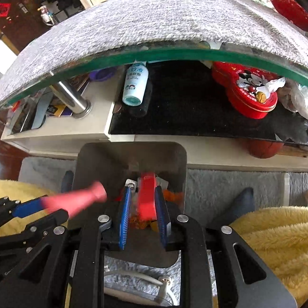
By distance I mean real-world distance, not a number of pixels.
Between the spot at pixel <112, 253> and the spot at pixel <258, 154>, the distance is 38 centimetres.
The spot at pixel <23, 164> and the spot at pixel <136, 98> are 78 centimetres apart.
From the viewpoint of this photo, the spot at pixel <258, 154> is 30 centimetres away.
The camera sees the spot at pixel <69, 187> at a depth of 45 centimetres.
For the spot at pixel <144, 79> versus the spot at pixel <40, 75>, closer to the camera is the spot at pixel <40, 75>.
Between the spot at pixel <23, 164> and the spot at pixel <112, 253>, the one closer to the camera is the spot at pixel <112, 253>.
The z-distance from the camera to the spot at pixel <136, 98> is 25 centimetres.
